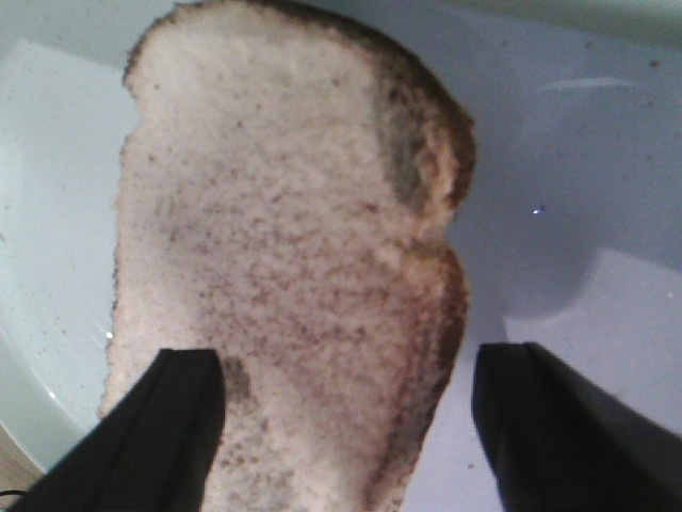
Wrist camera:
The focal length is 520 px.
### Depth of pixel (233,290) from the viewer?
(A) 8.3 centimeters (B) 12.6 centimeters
B

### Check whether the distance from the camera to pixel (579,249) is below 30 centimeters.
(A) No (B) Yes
B

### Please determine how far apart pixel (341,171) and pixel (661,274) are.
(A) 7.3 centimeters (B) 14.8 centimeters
A

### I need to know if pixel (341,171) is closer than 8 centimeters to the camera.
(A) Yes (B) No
B

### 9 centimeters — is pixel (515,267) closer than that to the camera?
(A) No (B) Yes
A

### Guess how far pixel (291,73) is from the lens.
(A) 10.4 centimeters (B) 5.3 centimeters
A

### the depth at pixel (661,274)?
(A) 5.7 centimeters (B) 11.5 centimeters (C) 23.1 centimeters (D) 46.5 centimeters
B

